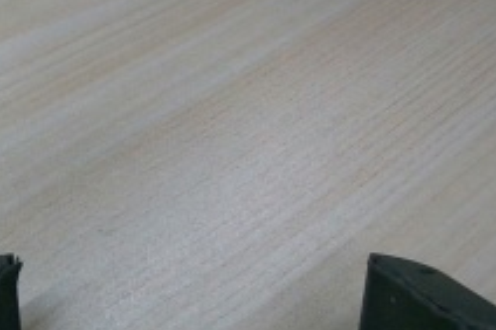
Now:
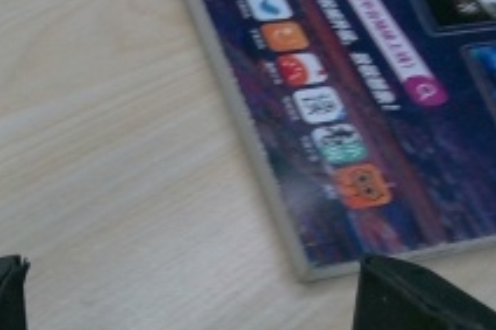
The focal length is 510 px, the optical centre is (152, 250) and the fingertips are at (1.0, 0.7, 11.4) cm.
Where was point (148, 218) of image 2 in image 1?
[169, 142]
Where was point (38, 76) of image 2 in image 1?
out of view
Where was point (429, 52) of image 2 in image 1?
out of view
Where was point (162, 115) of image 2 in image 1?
[182, 33]
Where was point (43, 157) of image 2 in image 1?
[54, 80]
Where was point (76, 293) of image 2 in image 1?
[93, 221]
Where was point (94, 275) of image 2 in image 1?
[112, 202]
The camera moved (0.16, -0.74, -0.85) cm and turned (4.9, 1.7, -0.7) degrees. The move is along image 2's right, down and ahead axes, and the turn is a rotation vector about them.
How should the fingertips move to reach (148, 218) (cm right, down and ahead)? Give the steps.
Same point in image 1: (169, 142)
Lens distortion: small
Without the rotation = (169, 142) rotated by (-4.9, -1.7, 0.7) degrees = (155, 187)
Shift in y = 187 - 218 = -31 px
Pixels from centre = 187 - 250 = -63 px
Depth = (focal length · move down - pixels from centre · move ahead) / shift = (510 · (-0.74) - (-63) · (-0.85)) / (-31) = (-377.4 - 53.55) / (-31) = -430.95 / (-31) = 13.9 cm
Right of the camera = (x - centre x) · depth / focal length = (148 - 152) · 13.9 / 510 = -0.1 cm
Down from the camera = (y - centre y) · depth / focal length = (218 - 250) · 13.9 / 510 = -0.9 cm
Offset = (right, down, depth) - fingertips = (-0.1, -0.9, 13.9) - (1.0, 0.7, 11.4) = (-1.1, -1.6, 2.5) cm
Would the fingertips close on that exact spot? no
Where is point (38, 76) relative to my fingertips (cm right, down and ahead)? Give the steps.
Same point in image 1: out of view, so can't triangulate
Estimated depth ≈ 16.3 cm
Right of the camera = (x - centre x) · depth / focal length = (38 - 152) · 16.3 / 510 = -3.6 cm
Down from the camera = (y - centre y) · depth / focal length = (76 - 250) · 16.3 / 510 = -5.6 cm
Offset = (right, down, depth) - fingertips = (-3.6, -5.6, 16.3) - (1.0, 0.7, 11.4) = (-4.6, -6.3, 4.9) cm
Would the fingertips close on that exact spot? no
